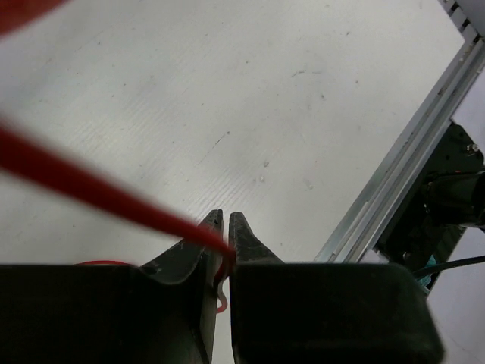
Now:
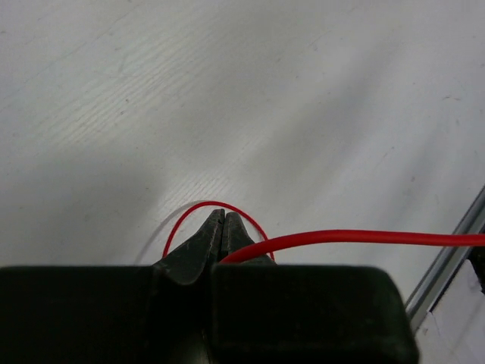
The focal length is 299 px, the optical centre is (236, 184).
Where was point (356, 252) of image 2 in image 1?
hidden
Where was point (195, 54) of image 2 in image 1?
out of view
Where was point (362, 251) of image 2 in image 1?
hidden
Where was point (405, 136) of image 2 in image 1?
[243, 119]
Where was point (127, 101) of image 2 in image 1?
out of view
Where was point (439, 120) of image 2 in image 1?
[294, 97]
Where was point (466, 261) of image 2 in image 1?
[369, 251]
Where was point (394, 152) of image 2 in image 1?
[230, 137]
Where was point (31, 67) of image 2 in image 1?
out of view
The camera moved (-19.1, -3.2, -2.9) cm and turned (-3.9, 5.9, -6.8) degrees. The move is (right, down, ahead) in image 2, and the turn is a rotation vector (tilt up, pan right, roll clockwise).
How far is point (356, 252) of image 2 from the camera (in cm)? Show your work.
Same point in image 1: hidden, so can't triangulate
Depth: about 29.3 cm
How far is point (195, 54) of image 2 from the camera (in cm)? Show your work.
Same point in image 1: out of view, so can't triangulate
Depth: about 20.7 cm
